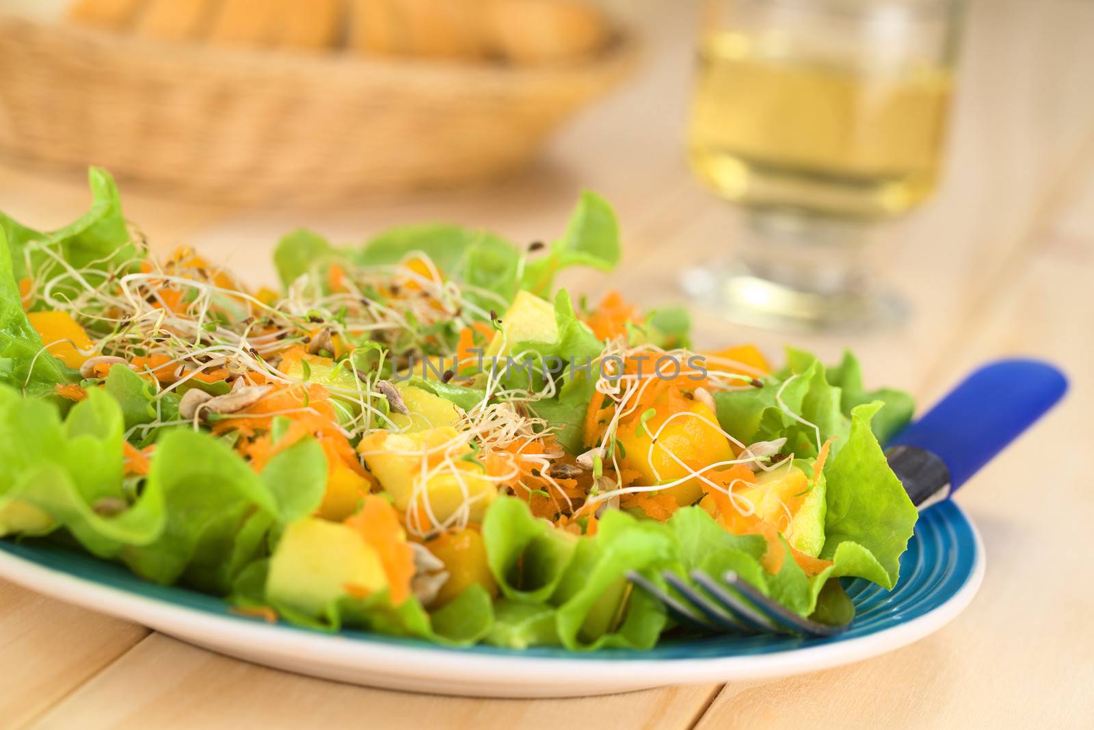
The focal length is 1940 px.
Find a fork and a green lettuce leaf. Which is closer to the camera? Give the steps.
Fork: at (919, 474), depth ≈ 46.0 cm
Green lettuce leaf: at (468, 255), depth ≈ 53.7 cm
Compare the depths: 46.0 < 53.7
Closer to the camera: fork
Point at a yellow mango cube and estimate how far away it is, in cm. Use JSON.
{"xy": [431, 461], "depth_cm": 39.6}
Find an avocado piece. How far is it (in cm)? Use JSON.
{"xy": [321, 566], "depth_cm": 36.1}
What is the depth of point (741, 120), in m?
0.704
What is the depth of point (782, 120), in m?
0.695
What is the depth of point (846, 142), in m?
0.694
